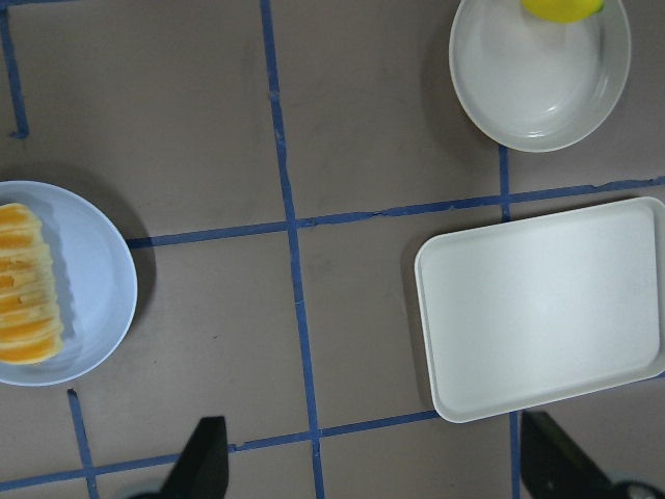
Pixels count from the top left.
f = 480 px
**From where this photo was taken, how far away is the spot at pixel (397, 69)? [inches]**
19.7 in.

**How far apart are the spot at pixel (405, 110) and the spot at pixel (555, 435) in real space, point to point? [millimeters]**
426 mm.

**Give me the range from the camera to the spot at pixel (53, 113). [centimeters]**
46.3 cm.

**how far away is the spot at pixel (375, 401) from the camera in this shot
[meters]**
0.551 m.

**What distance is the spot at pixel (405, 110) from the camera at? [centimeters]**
50.8 cm.

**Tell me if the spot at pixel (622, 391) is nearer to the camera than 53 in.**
Yep.

